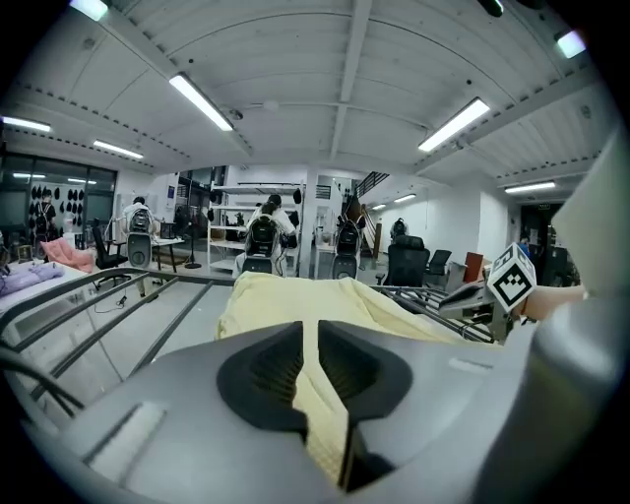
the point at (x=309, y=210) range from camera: 10.5 ft
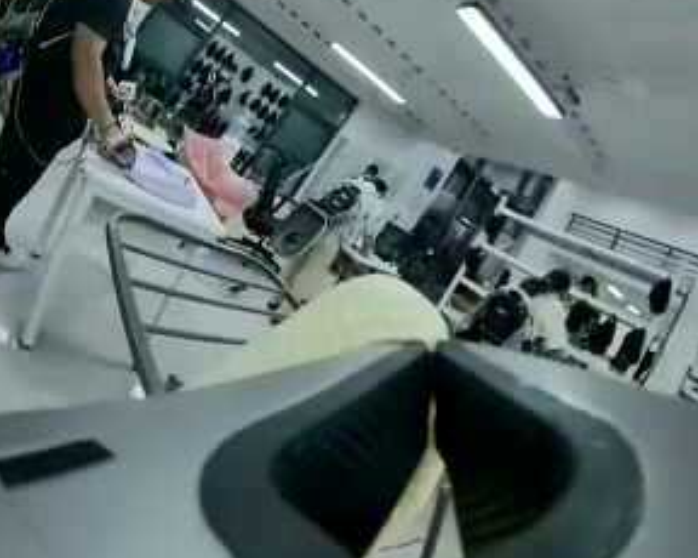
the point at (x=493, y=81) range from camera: 10.0 ft
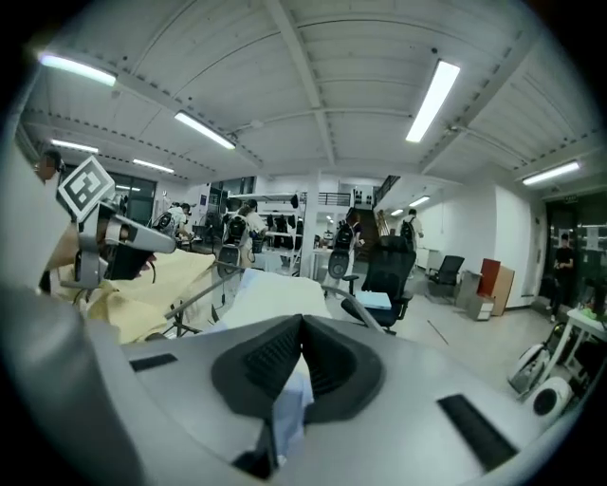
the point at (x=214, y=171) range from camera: 13.1 ft
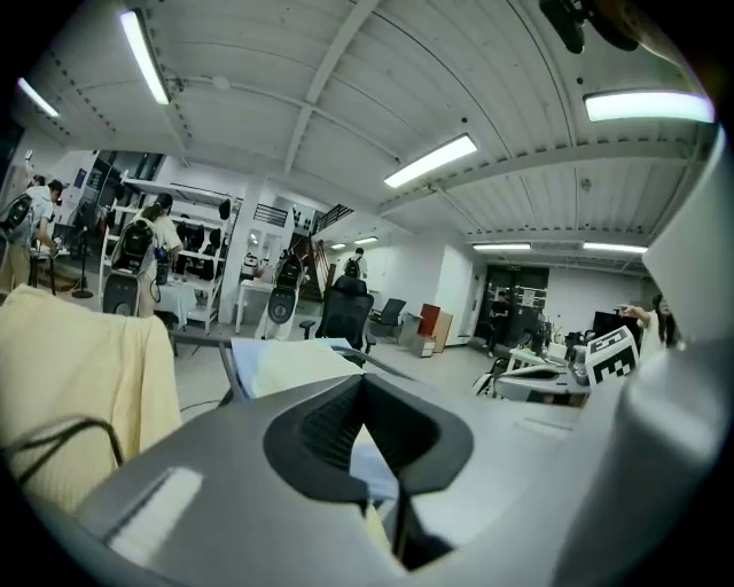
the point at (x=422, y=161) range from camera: 4.8 ft
